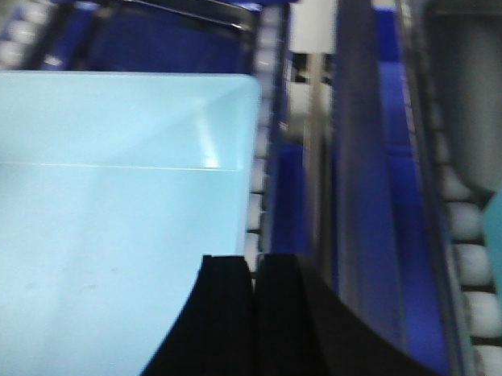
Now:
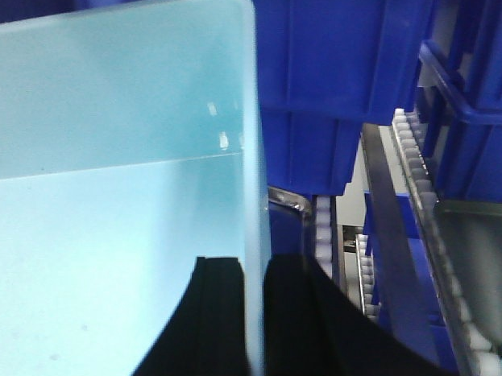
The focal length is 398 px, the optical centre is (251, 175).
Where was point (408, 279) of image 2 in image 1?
[368, 112]
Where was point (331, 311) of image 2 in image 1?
on the gripper
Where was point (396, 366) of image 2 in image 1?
on the gripper
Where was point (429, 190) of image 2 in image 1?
out of view
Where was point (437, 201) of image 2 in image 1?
[430, 0]
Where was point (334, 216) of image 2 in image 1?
[285, 33]
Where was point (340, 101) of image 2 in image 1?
out of view
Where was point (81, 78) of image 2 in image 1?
out of view
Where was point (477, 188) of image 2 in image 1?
out of view
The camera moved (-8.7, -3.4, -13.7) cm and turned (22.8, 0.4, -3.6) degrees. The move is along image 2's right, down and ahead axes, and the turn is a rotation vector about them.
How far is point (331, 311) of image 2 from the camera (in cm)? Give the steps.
Match in image 1: it moves with the camera, so can't triangulate
Depth ≈ 8.6 cm
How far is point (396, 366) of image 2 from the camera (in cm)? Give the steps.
Match in image 1: it moves with the camera, so can't triangulate
Depth ≈ 6.7 cm
